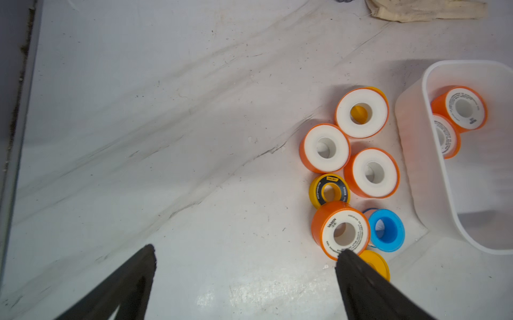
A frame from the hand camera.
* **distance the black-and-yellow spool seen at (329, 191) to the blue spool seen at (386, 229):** 9.9 centimetres
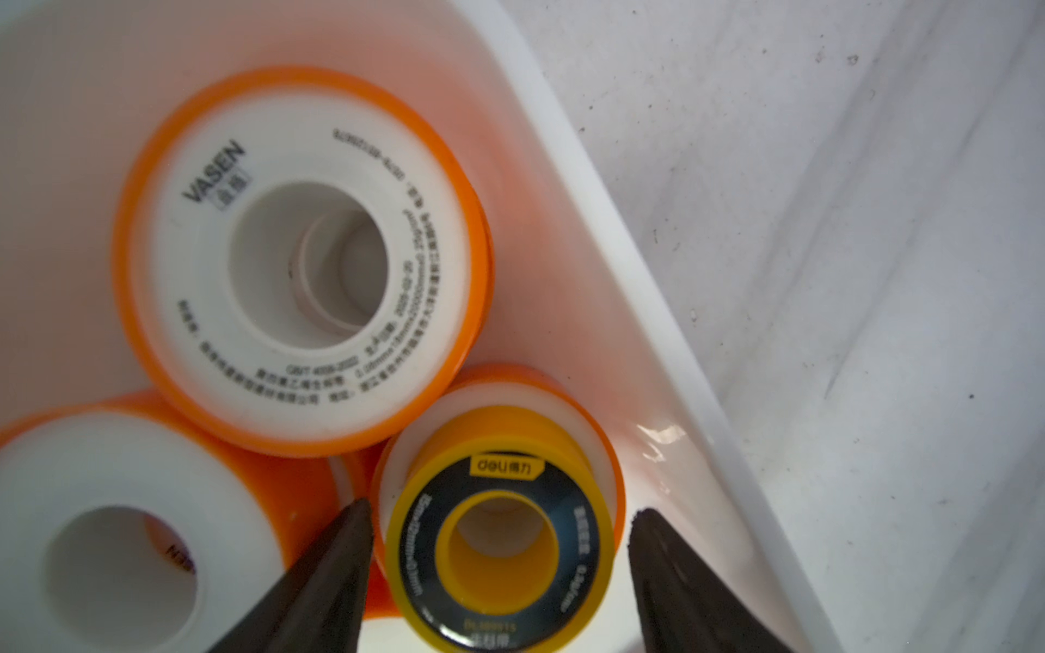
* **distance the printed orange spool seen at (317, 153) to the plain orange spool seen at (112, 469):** 7.2 centimetres
